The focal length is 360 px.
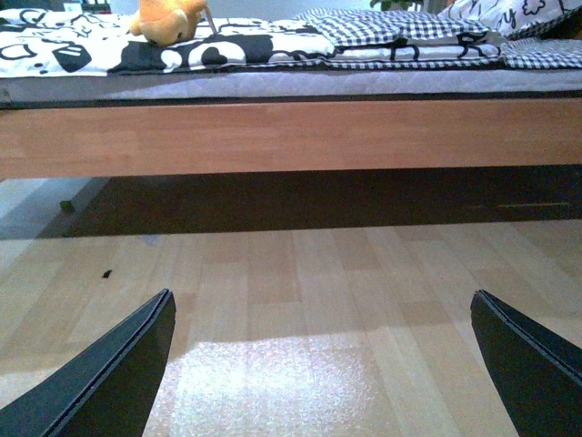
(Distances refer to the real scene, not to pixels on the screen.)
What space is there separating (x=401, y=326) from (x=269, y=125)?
542 millimetres

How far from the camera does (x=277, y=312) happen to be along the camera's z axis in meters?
0.847

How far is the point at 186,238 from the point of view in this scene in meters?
1.089

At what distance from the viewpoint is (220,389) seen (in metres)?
0.667

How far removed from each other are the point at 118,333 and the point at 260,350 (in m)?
0.712

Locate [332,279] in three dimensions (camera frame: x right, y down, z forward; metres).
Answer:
(0.110, 0.148, 0.946)

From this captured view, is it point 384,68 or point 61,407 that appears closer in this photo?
point 61,407

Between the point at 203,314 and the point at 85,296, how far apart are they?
0.304m

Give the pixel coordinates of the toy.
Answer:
(168, 20)

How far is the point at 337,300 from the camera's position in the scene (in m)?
0.883

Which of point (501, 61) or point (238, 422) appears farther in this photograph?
point (501, 61)

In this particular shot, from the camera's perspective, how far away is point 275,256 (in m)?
1.022

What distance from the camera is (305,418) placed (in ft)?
2.026

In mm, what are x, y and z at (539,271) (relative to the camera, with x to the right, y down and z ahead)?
(665, 132, 956)

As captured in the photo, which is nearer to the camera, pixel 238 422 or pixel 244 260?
pixel 238 422

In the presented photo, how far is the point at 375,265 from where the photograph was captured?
0.990 m

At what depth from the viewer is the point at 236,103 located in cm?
81.3

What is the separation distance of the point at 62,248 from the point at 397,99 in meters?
1.003
